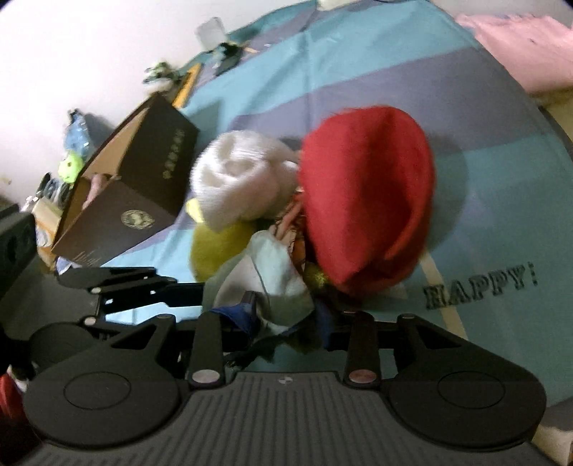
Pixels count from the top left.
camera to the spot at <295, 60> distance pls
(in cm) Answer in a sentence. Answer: The camera sees the spot at <295, 60> at a depth of 37.9 centimeters.
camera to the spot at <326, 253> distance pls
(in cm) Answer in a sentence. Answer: The camera sees the spot at <326, 253> at a depth of 13.6 centimeters.
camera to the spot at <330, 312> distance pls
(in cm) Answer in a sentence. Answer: The camera sees the spot at <330, 312> at a depth of 10.3 centimeters.
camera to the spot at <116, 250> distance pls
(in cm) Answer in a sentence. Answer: The camera sees the spot at <116, 250> at a depth of 39.2 centimeters.
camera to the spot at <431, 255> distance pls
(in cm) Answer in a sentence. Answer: The camera sees the spot at <431, 255> at a depth of 16.9 centimeters.
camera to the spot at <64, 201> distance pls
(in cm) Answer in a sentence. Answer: The camera sees the spot at <64, 201> at a depth of 84.7 centimeters.
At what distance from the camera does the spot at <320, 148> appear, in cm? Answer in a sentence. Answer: The spot at <320, 148> has a depth from the camera of 14.7 centimeters.
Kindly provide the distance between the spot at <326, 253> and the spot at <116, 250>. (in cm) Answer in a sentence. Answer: The spot at <326, 253> and the spot at <116, 250> sit about 40.6 centimeters from each other.
